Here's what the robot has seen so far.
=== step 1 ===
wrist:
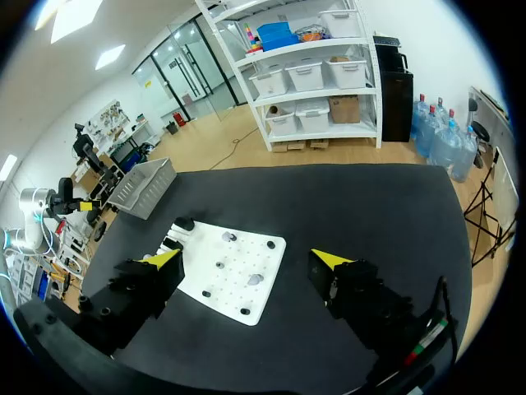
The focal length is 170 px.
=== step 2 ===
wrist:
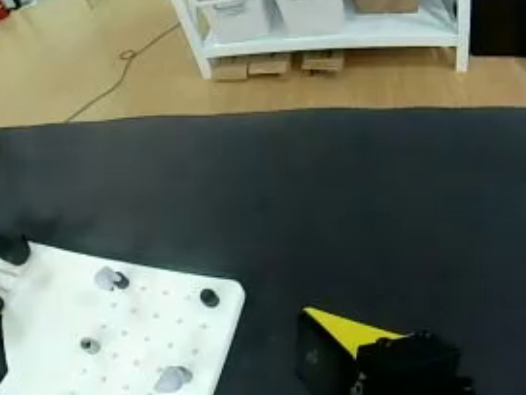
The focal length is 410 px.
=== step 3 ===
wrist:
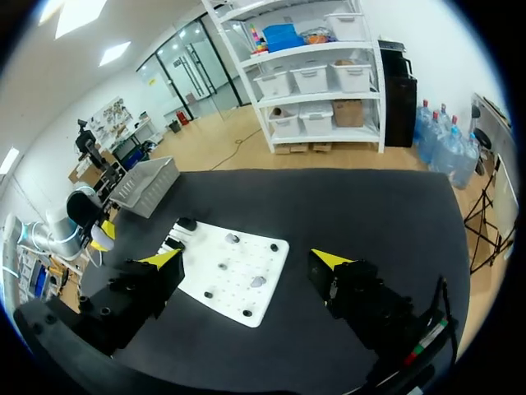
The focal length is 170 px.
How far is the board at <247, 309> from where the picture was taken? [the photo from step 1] about 0.22 m
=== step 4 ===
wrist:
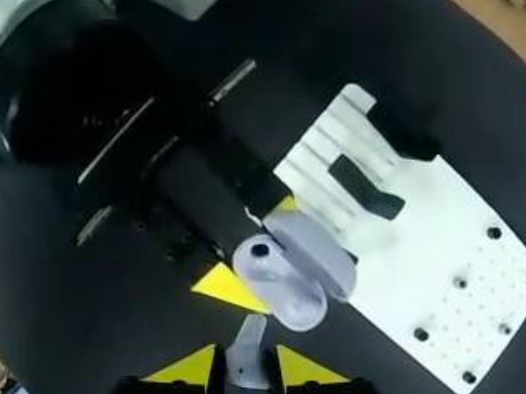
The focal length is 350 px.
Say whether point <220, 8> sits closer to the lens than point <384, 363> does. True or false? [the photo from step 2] false
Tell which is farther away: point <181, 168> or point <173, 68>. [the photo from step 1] point <173, 68>
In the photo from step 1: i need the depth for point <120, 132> about 3.07 m
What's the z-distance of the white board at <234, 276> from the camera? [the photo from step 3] about 0.28 m
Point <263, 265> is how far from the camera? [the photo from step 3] about 0.27 m
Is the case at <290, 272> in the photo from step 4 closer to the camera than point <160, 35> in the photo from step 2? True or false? true
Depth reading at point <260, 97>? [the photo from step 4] about 0.32 m
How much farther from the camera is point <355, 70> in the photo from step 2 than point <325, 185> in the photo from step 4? 1.32 m
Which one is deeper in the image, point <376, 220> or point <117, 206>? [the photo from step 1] point <117, 206>
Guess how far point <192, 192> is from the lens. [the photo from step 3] about 0.51 m
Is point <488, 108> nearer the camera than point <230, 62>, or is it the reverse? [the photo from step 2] point <488, 108>
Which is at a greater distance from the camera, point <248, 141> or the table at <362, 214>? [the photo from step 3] point <248, 141>
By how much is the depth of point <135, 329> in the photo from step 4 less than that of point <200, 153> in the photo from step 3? 2.17 m
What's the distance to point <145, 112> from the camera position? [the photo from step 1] about 3.62 m
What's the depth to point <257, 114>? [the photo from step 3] about 1.52 m
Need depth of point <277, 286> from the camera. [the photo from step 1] about 0.24 m
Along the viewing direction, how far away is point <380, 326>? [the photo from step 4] about 0.29 m
